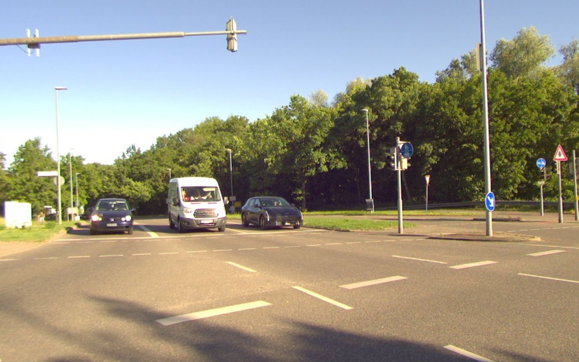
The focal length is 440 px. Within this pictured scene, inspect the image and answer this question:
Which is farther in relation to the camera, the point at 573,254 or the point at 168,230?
the point at 168,230

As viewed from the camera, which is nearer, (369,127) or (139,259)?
(139,259)

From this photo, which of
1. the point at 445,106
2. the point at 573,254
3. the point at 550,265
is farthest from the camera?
the point at 445,106

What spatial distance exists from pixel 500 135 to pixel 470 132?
2282mm

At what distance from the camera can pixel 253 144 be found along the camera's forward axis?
5278 cm

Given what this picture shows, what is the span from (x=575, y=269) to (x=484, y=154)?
30.8 meters

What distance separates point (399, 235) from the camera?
602 inches

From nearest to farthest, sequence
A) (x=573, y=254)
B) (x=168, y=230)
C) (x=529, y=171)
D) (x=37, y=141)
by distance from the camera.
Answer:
(x=573, y=254), (x=168, y=230), (x=529, y=171), (x=37, y=141)

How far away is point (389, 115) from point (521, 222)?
27.0 meters

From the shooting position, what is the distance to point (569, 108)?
4062 cm

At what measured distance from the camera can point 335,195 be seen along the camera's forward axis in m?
50.8

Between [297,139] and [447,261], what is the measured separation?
36.2 meters

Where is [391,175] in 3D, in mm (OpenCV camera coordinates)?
(10160, -481, 43697)

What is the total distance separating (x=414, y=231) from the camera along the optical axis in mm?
16481

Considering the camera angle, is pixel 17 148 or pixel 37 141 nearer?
pixel 17 148

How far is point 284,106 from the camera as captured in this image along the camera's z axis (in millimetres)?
44308

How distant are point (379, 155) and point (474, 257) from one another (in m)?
30.5

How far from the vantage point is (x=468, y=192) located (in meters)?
37.1

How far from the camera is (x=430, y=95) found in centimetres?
3857

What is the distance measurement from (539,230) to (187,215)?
1333 cm

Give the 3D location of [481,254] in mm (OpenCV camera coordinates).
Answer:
(4466, 1639, 10178)

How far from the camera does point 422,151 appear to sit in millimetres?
45519

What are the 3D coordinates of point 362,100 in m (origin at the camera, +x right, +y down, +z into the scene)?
(7.25, -7.69, 43.74)
